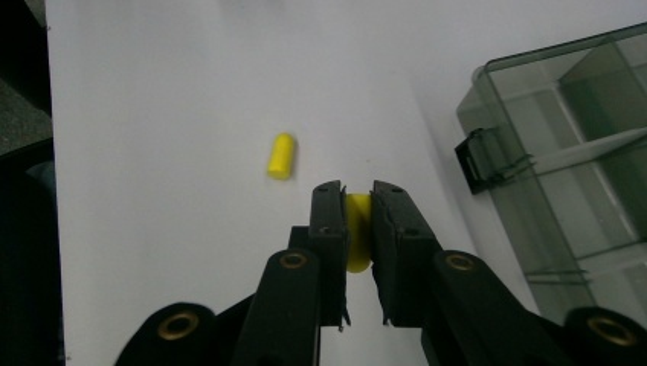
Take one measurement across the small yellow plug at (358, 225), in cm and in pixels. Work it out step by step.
Actual size: about 2.1 cm
Edges: (358, 194), (358, 272)
Size in the image = 272 - 194 = 78 px
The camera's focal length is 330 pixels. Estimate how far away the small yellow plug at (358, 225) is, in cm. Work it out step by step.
Depth = focal length * actual size / size in the image = 330 * 2.1 / 78 = 8.9 cm
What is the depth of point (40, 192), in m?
0.260
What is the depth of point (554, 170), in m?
0.177
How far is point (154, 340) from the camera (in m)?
0.049
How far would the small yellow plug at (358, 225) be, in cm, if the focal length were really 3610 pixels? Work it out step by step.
Depth = focal length * actual size / size in the image = 3610 * 2.1 / 78 = 97.2 cm
